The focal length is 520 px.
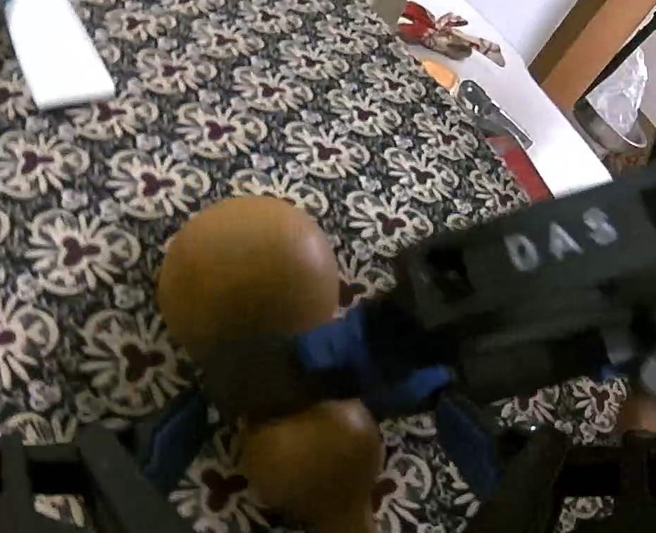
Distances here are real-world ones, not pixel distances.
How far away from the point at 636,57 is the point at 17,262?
1.766 metres

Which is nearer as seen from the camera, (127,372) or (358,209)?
(127,372)

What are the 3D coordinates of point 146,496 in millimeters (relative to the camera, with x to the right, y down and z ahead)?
(-28, 35, 71)

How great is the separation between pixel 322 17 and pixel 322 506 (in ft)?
1.054

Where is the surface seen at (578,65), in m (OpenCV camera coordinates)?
(0.691, -0.558, 1.249)

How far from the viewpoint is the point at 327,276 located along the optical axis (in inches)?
6.10

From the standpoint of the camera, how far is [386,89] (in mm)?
316

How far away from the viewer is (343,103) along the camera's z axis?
0.956ft

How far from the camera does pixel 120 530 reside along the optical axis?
6.4 cm

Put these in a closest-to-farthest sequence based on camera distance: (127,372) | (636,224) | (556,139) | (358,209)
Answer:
(636,224) → (127,372) → (358,209) → (556,139)

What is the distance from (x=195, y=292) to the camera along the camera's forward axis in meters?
0.143

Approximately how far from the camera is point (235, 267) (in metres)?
0.142

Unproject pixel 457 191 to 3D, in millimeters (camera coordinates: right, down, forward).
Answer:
(72, -42, 284)

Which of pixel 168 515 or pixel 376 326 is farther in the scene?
pixel 376 326

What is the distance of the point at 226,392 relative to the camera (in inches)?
5.42

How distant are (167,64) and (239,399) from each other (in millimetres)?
200

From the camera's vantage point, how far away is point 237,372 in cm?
13.7

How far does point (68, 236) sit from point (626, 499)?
0.194m

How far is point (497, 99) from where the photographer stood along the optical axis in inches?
25.03

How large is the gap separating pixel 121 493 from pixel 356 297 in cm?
15.5

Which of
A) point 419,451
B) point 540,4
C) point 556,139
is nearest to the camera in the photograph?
point 419,451

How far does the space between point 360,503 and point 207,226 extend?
0.091 meters

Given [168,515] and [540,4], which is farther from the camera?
[540,4]
